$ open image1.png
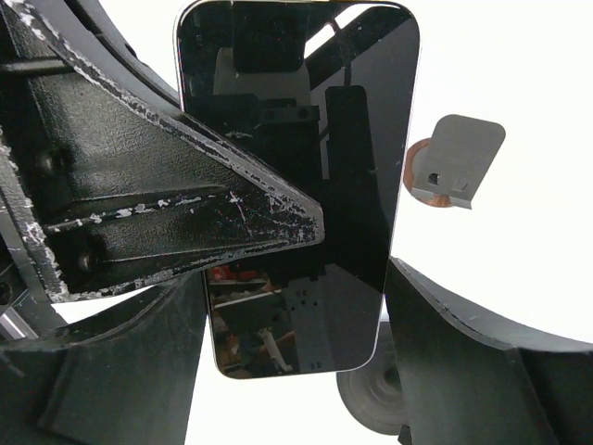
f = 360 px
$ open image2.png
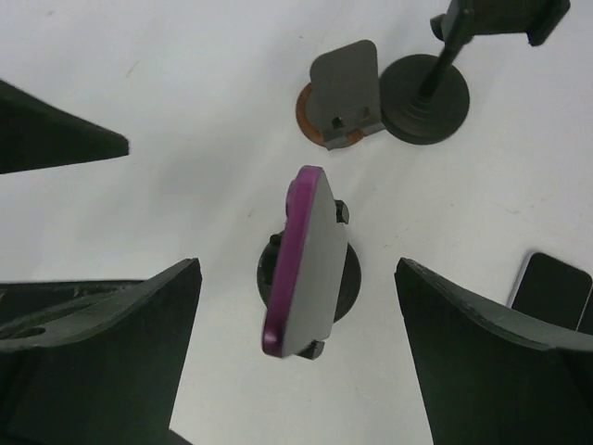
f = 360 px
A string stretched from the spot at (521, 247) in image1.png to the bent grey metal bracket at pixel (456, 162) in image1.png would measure 13.9 cm.
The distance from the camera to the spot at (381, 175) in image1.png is 12.3 cm.
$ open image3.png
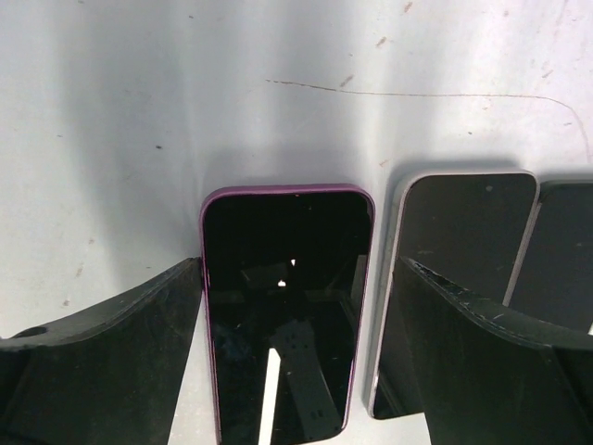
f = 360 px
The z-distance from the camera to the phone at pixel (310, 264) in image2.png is 14.2 cm.
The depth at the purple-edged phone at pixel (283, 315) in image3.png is 16.5 cm.
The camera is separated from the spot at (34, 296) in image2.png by 12.7 cm.
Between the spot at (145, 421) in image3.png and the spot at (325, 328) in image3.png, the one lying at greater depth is the spot at (325, 328) in image3.png.
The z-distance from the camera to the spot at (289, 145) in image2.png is 42.8 cm.
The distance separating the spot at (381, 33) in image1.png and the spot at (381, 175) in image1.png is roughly 4.3 cm.
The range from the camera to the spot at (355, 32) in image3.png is 13.4 cm.
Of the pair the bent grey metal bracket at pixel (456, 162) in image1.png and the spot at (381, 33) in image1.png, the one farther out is the bent grey metal bracket at pixel (456, 162) in image1.png.
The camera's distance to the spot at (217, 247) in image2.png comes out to 40.7 cm.
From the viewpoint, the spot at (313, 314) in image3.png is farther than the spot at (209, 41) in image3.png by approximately 4.5 cm.
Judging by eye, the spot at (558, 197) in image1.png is 44.2 cm from the camera.
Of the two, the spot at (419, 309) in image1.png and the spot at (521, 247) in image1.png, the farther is the spot at (521, 247) in image1.png.
